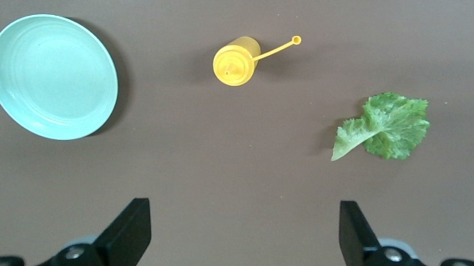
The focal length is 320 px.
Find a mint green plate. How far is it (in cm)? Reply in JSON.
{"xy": [58, 74], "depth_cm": 51.0}
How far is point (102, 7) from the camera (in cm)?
49.0
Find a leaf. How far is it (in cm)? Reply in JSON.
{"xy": [392, 126], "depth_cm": 50.8}
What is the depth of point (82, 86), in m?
0.514
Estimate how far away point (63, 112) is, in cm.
52.4
